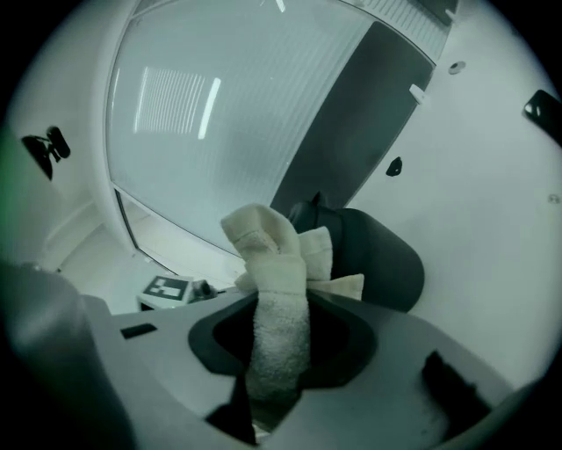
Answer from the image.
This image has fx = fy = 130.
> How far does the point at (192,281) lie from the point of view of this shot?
0.169 metres
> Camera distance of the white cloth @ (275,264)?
0.086 metres
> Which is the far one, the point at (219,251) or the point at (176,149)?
the point at (219,251)
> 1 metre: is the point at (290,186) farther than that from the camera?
no
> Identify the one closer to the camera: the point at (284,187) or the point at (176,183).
the point at (284,187)
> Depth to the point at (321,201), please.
0.146 metres
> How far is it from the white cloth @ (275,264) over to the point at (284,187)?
0.402 metres
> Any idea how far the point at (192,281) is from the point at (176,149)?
0.607 metres
